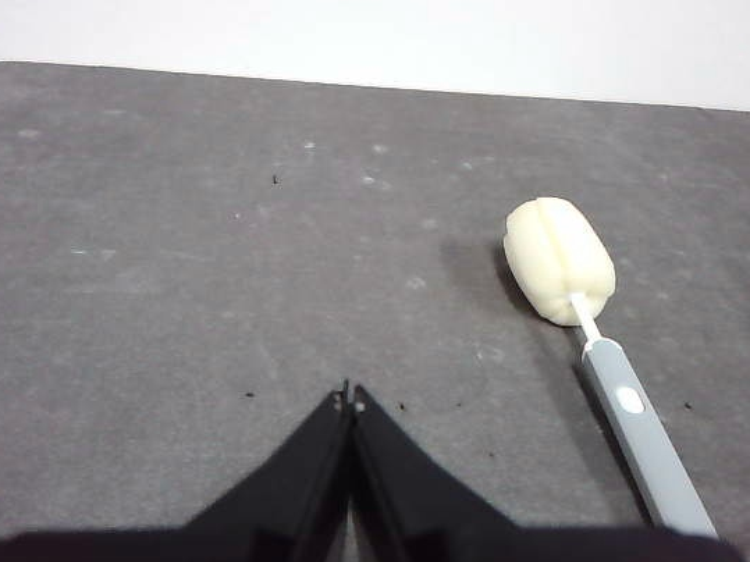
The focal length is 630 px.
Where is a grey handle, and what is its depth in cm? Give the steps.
Location: (669, 497)
Endpoints: (624, 453), (665, 432)
Size in the image = sqrt((665 - 624)**2 + (453 - 432)**2) = 46 px
True size ~ 2.0 cm
Depth = focal length * true size / size in the image = 630 * 2.0 / 46 = 27.4 cm
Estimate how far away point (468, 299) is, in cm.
38.3
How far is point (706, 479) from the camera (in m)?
0.279
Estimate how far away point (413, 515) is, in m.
0.081
